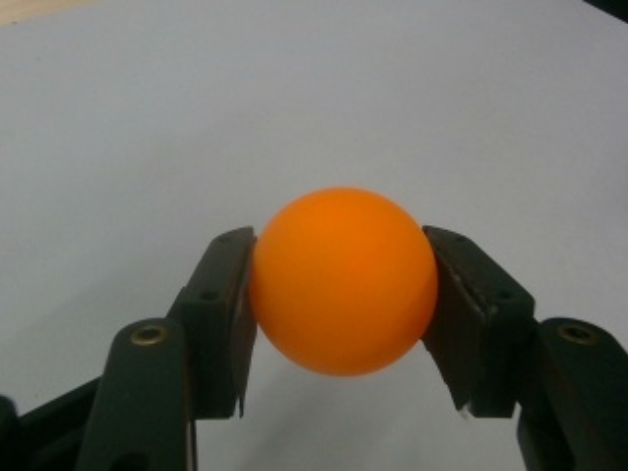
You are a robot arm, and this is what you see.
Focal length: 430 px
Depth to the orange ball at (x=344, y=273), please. 0.067 m
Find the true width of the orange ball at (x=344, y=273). 0.035 m
